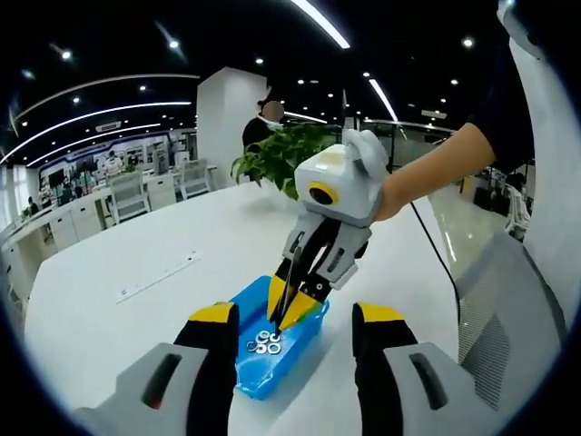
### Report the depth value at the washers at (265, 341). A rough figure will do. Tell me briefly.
About 23 cm from the camera.

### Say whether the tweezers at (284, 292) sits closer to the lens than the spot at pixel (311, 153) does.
Yes.

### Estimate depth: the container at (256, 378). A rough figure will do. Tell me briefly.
Somewhere near 17 cm.

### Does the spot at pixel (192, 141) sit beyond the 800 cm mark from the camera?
No.

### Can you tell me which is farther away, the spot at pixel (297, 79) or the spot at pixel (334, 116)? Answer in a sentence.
The spot at pixel (334, 116) is further.

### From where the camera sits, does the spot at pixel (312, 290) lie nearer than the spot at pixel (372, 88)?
Yes.

